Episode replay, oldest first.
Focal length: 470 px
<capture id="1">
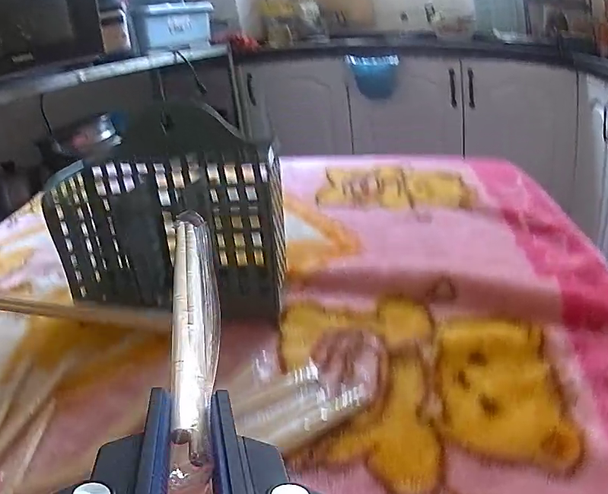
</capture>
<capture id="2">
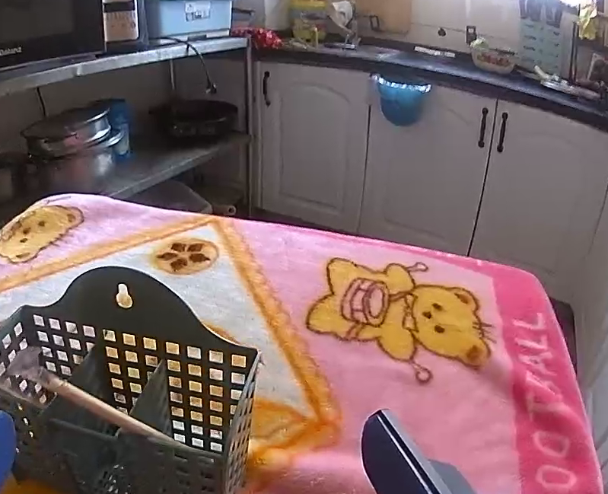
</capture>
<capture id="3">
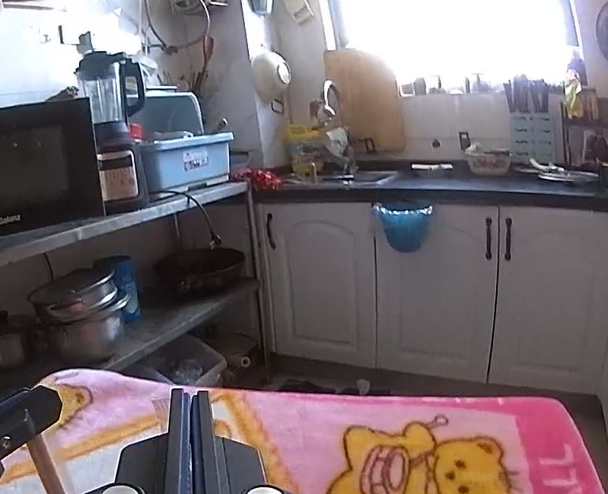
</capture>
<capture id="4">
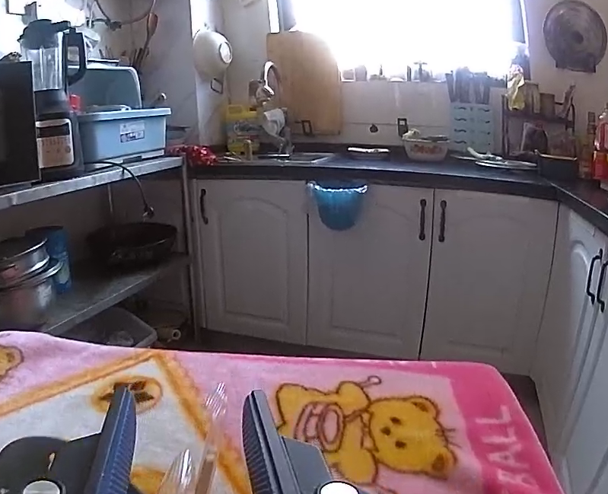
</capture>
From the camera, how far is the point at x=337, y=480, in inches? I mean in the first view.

8

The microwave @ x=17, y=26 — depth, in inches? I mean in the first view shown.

31

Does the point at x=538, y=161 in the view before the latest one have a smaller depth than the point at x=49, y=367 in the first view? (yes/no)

No.

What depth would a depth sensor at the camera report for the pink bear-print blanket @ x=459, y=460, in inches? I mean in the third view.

19

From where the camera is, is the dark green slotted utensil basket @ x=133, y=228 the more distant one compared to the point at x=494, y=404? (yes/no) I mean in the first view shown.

Yes.

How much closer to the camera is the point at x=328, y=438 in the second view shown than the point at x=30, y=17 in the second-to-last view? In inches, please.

32

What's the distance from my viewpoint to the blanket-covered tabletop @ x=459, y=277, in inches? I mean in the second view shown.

24

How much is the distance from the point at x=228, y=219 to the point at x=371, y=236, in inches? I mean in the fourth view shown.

20

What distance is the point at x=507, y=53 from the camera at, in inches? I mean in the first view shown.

53

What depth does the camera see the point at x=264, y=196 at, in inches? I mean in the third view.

65

